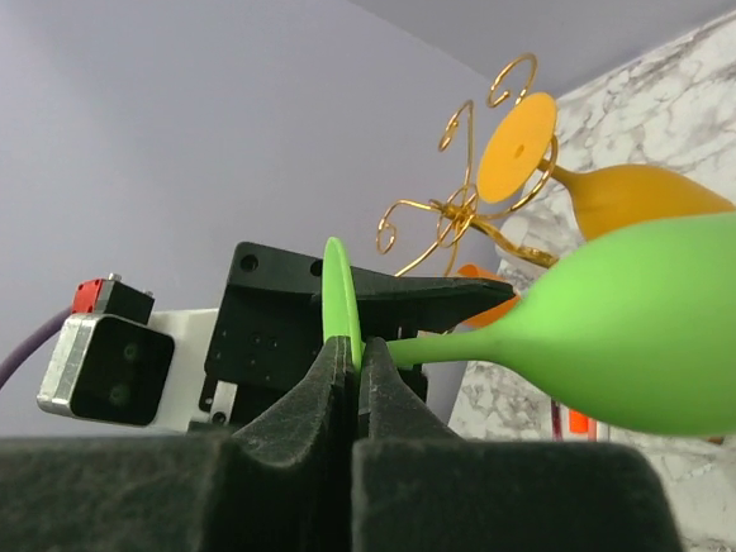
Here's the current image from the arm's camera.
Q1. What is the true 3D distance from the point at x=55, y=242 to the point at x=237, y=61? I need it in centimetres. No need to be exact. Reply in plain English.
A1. Around 39 centimetres, point to point.

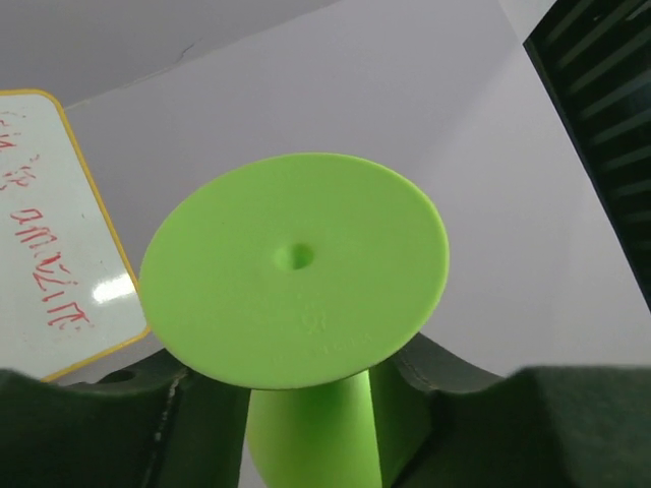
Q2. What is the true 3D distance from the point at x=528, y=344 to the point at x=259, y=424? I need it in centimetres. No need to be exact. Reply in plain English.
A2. Around 61 centimetres, point to point.

